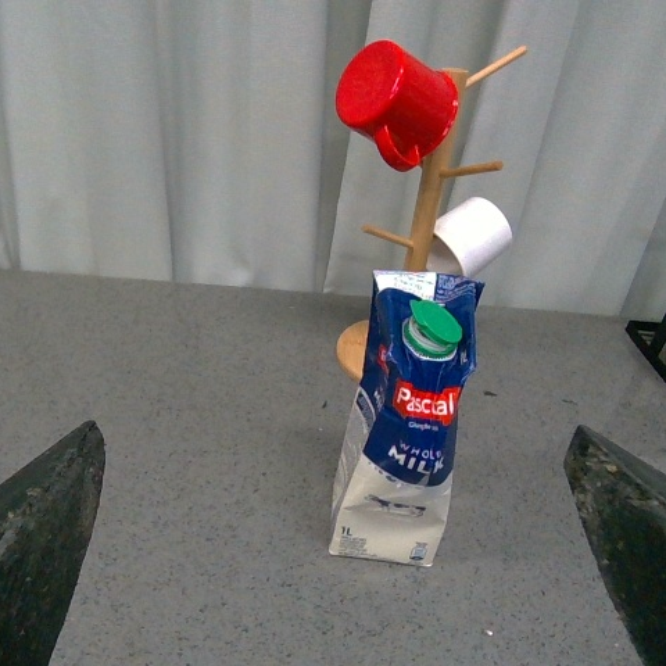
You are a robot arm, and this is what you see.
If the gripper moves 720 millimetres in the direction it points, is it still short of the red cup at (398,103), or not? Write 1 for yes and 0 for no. 0
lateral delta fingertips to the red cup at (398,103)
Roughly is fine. 8 centimetres right
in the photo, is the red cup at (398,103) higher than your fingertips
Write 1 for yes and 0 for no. 1
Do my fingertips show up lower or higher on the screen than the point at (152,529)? higher
